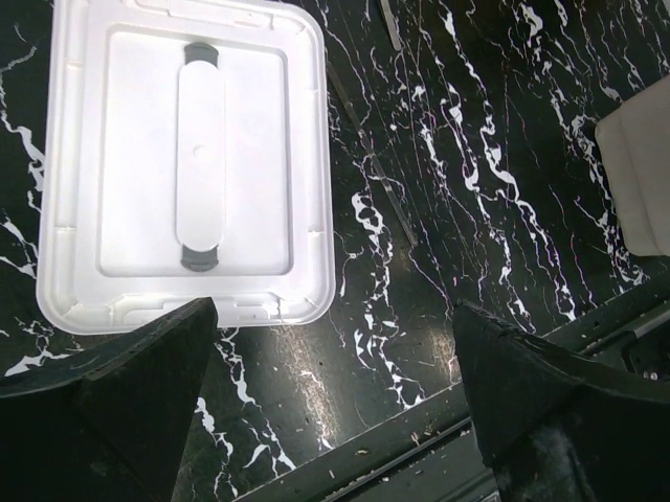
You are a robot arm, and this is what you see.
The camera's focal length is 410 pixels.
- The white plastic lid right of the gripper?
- no
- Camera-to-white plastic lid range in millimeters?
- 336 millimetres
